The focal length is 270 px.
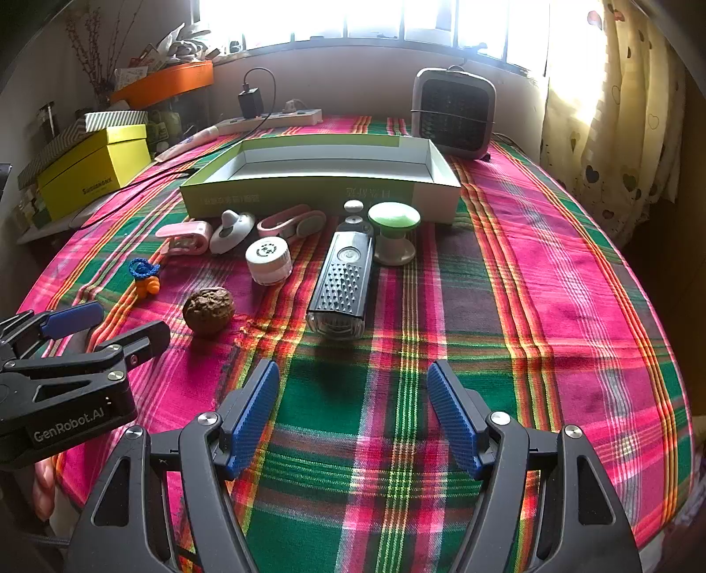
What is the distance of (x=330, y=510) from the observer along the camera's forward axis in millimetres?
81

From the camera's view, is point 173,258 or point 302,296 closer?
point 302,296

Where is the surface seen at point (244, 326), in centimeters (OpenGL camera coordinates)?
(-5.8, -1.7, -14.1)

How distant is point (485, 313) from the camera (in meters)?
0.148

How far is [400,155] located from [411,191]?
143 millimetres

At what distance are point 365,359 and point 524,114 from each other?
78.5cm

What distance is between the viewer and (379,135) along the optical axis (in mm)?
282

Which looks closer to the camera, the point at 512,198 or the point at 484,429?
the point at 484,429

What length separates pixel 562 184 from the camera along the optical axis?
561 mm

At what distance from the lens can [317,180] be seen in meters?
0.189

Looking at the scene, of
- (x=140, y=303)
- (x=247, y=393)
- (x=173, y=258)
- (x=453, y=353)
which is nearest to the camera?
(x=247, y=393)

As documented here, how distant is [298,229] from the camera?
7.29 inches

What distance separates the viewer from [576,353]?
12.2 cm

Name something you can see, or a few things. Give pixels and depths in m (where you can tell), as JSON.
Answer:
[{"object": "small heater", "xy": [454, 111], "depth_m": 0.286}, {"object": "blue-and-orange knotted toy", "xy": [145, 275], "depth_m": 0.144}, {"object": "black flashlight", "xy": [341, 282], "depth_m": 0.133}, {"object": "white jar", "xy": [268, 262], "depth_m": 0.150}, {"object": "green-topped knob", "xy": [392, 231], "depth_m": 0.158}, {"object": "curtain", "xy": [609, 109]}]

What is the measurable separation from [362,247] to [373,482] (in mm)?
121

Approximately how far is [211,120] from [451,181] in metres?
0.737

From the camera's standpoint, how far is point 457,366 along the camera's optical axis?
0.409 ft

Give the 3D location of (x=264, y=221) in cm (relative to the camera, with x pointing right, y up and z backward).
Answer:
(-6.2, 5.4, -18.4)
